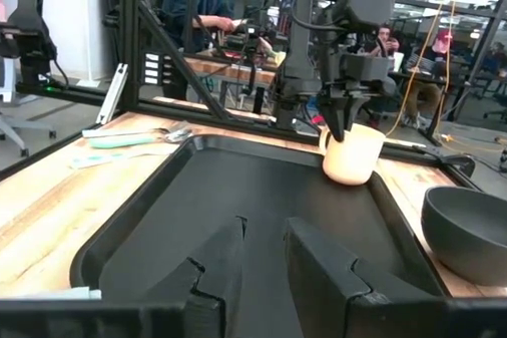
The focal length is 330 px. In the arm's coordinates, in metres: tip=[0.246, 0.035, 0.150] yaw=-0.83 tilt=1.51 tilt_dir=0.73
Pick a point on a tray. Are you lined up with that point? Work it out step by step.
Tray: at (226, 177)
Where the gripper would land, going straight down: below the picture
Error right in the picture ≈ -0.017 m
Error up in the picture ≈ 0.391 m
Picture right, in the arm's axes = (cos(yaw), sin(yaw)) = (cos(-0.83), sin(-0.83)) = (0.675, -0.738)
Picture up, in the arm's axes = (-sin(yaw), cos(yaw)) = (0.738, 0.675)
Move = error right × picture right + error up × picture up = -0.017 × (0.675, -0.738) + 0.391 × (0.738, 0.675) = (0.277, 0.276) m
Target = tip + move = (0.246, 0.035) + (0.277, 0.276) = (0.523, 0.311) m
Length of the move = √(0.277² + 0.276²) = 0.391 m
Lined up (within 0.02 m)? 0.391 ≥ 0.02, so no
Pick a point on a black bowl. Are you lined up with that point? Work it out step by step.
Black bowl: at (469, 241)
Where the gripper would land, going straight down: below the picture
Error right in the picture ≈ 0.241 m
Error up in the picture ≈ 0.190 m
Picture right, in the arm's axes = (cos(yaw), sin(yaw)) = (cos(-0.83), sin(-0.83)) = (0.675, -0.738)
Picture up, in the arm's axes = (-sin(yaw), cos(yaw)) = (0.738, 0.675)
Move = error right × picture right + error up × picture up = 0.241 × (0.675, -0.738) + 0.190 × (0.738, 0.675) = (0.303, -0.050) m
Target = tip + move = (0.246, 0.035) + (0.303, -0.050) = (0.549, -0.015) m
Length of the move = √(0.303² + (-0.050)²) = 0.307 m
Lined up (within 0.02 m)? 0.307 ≥ 0.02, so no
